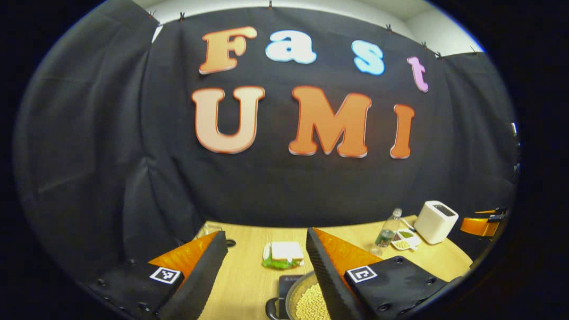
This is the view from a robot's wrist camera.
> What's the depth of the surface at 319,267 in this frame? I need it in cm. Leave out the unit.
9.3
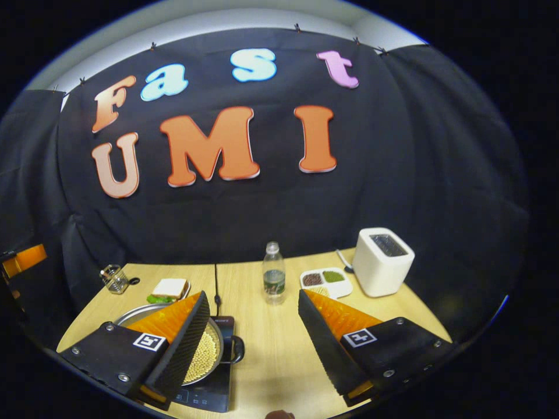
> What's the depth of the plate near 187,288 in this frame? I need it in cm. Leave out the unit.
52.7
